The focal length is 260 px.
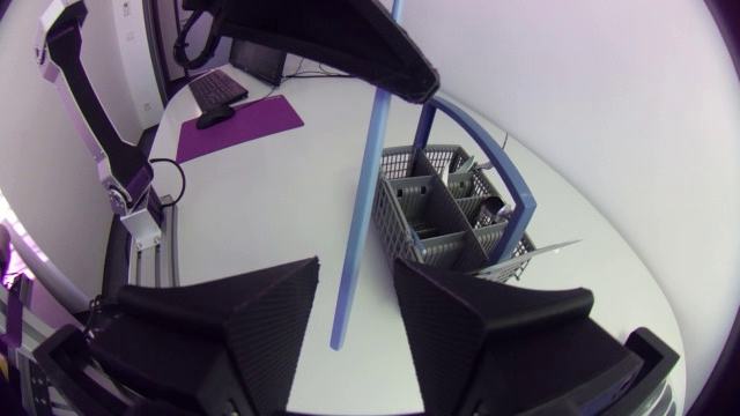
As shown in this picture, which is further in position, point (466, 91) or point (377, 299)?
point (466, 91)

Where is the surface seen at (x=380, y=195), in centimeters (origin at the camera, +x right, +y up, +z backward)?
(3.0, -0.2, -36.2)

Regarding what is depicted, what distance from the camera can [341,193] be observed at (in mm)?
478

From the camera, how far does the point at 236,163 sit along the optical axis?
53.6 cm

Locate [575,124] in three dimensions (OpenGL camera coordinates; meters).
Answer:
(0.559, 0.183, -0.492)

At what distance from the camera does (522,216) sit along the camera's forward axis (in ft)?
0.60

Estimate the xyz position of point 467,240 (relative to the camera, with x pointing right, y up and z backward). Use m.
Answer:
(0.124, -0.053, -0.280)

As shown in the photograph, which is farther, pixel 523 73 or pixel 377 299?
pixel 523 73

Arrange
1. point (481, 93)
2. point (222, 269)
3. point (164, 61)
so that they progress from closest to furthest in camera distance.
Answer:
point (222, 269) < point (481, 93) < point (164, 61)

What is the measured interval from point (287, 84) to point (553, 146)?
0.90 metres

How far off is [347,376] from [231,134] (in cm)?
61.2

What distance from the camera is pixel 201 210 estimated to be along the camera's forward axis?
431 mm

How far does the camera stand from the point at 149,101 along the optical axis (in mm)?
1944

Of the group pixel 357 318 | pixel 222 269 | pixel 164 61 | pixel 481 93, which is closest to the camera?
pixel 357 318

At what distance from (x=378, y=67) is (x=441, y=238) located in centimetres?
23.4

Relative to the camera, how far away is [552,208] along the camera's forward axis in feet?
1.55

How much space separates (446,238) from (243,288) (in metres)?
0.25

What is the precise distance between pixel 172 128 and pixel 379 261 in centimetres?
75.1

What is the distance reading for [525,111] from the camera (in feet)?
2.06

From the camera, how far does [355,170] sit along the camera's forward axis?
0.53 m

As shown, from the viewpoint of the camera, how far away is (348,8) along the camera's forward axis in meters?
0.07

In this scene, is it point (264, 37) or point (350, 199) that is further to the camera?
point (350, 199)

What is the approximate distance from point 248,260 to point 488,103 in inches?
31.40
